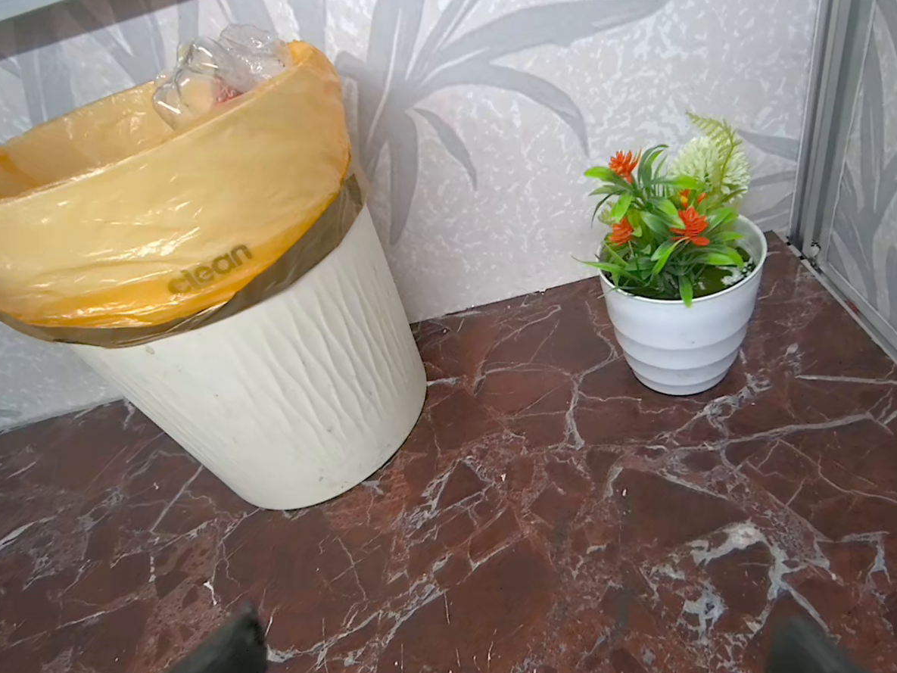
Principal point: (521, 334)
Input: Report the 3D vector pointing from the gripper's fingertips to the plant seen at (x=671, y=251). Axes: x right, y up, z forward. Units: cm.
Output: [11.2, 11.1, 25.4]
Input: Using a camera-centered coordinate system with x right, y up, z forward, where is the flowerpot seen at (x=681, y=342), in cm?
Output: [13.4, 0.3, 39.7]
